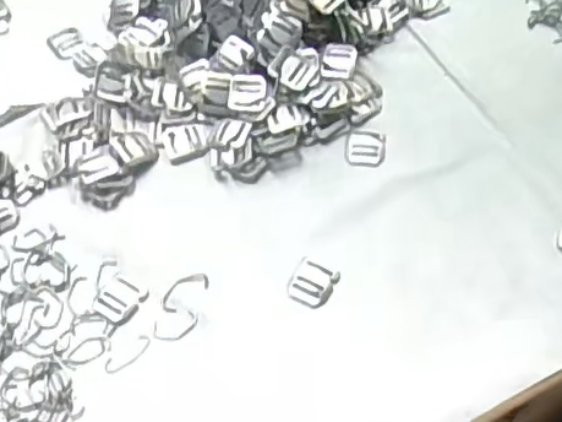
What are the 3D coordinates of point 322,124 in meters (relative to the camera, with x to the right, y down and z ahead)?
(0.034, -0.071, 0.585)

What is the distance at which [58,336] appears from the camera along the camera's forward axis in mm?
501

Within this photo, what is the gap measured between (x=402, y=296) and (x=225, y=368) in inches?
5.22

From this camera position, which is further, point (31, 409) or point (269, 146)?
point (269, 146)

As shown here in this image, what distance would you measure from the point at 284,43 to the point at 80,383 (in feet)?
1.020

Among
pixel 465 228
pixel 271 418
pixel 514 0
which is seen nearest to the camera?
pixel 271 418

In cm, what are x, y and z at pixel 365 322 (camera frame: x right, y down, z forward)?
(5.9, 7.7, 49.3)

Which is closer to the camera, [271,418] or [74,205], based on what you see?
[271,418]

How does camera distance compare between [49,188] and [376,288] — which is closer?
[376,288]

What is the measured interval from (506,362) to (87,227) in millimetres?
324

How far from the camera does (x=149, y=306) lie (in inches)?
20.07

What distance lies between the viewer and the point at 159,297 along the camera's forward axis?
0.513m

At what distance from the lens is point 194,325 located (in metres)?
0.500

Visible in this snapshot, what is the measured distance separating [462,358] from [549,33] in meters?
0.330

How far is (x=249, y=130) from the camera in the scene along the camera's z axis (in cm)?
57.8

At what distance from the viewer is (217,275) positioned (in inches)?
20.43

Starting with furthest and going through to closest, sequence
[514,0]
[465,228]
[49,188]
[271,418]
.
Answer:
[514,0] → [49,188] → [465,228] → [271,418]

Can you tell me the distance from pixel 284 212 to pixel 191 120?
4.75 inches

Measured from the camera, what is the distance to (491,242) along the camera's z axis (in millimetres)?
515

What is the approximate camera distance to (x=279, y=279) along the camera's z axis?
0.514m

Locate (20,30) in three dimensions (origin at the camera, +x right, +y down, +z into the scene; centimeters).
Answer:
(-25.0, -17.4, 68.9)

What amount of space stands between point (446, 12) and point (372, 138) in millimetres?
168

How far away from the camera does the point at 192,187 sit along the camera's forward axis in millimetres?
570
